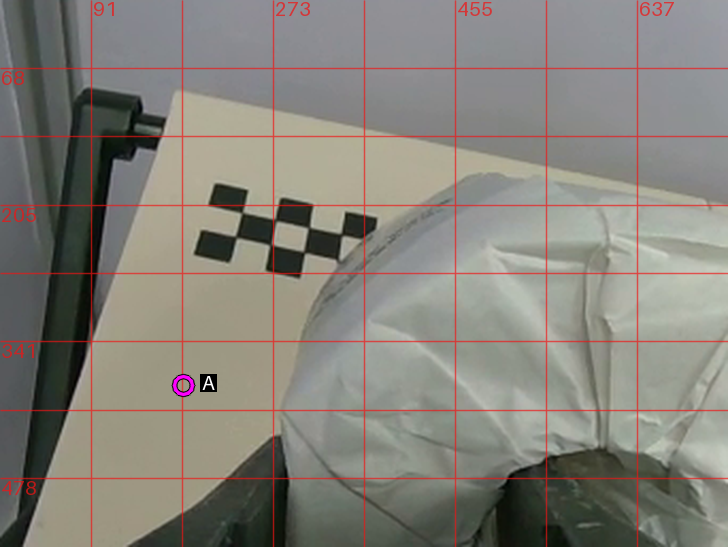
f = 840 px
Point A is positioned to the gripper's left.
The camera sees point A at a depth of 10.0 inches.
